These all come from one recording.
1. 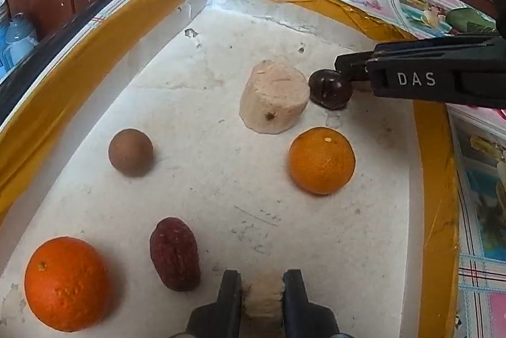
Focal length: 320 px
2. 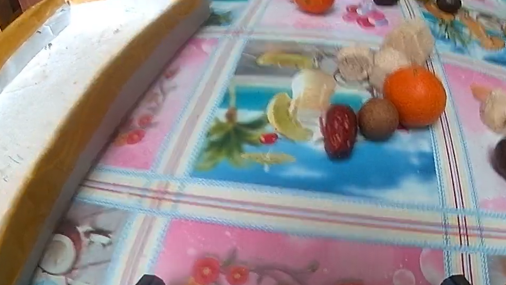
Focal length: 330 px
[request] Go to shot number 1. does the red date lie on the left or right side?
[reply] left
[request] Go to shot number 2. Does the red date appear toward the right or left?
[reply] right
